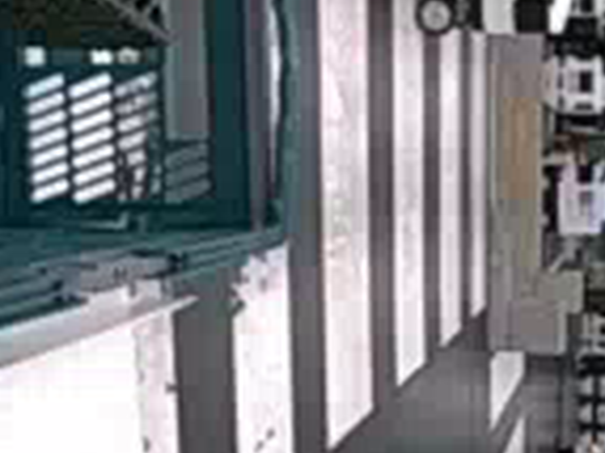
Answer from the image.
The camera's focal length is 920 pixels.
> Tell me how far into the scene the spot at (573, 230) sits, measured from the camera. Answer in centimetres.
892.0 cm
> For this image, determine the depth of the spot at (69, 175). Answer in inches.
20.4 in
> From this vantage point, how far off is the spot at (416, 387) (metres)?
4.508 m
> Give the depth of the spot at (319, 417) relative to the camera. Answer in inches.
126.4 in
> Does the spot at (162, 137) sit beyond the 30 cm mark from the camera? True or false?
true
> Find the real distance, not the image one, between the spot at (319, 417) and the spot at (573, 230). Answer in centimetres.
632.1 cm
